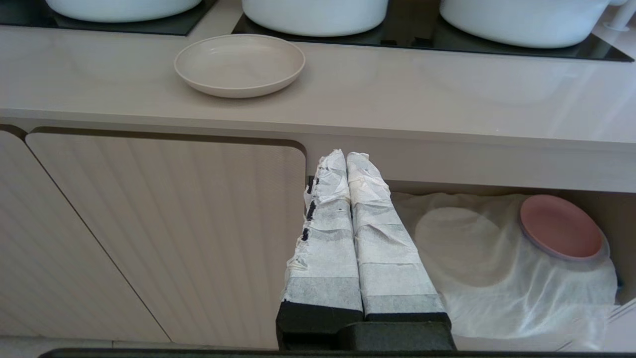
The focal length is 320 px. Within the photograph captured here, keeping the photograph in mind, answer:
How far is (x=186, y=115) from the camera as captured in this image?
1.417 ft

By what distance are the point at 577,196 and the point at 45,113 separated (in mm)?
1186

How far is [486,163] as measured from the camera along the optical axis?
18.71 inches

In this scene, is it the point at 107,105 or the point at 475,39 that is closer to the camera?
the point at 107,105

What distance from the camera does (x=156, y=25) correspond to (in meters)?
0.641

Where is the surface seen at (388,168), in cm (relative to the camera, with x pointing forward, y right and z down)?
(48.3, 10.1, -2.2)

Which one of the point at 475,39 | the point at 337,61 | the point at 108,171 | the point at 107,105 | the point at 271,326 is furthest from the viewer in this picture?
the point at 271,326

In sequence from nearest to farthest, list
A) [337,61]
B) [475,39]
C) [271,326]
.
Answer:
[337,61] < [475,39] < [271,326]

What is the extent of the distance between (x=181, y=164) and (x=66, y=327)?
0.822 m

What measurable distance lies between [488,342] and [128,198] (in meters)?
0.954

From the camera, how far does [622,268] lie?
0.800 m

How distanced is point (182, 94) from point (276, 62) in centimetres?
16.3

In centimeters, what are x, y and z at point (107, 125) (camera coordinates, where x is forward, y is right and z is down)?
(43.7, -28.7, -7.9)

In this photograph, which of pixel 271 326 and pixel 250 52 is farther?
pixel 271 326

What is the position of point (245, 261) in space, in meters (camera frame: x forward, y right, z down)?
(0.661, -0.151, 0.157)

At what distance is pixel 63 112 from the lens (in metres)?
0.425

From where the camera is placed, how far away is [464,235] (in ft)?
2.768

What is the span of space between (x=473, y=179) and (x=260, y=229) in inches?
14.24

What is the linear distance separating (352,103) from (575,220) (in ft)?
2.511

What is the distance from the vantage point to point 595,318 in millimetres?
832

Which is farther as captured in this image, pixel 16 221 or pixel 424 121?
pixel 16 221

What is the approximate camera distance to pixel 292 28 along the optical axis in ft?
2.027

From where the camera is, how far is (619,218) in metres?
0.814
